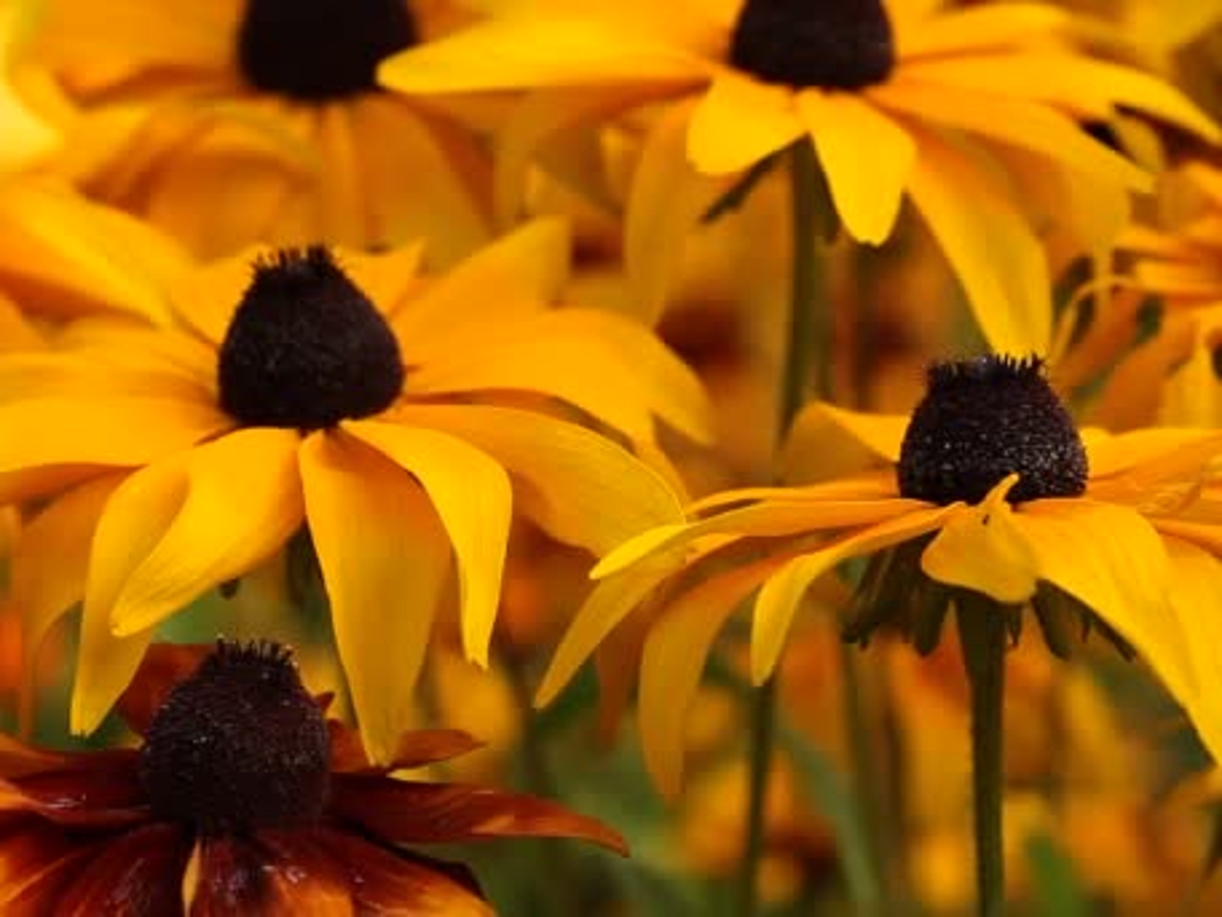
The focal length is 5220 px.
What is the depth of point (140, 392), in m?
0.568
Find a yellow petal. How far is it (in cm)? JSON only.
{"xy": [14, 454], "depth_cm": 54.2}
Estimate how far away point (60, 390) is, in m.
0.564
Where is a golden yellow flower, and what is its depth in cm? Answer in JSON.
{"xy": [306, 449], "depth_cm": 54.6}
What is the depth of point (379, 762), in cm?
51.1
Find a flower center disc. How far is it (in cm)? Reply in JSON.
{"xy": [990, 435], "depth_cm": 51.9}
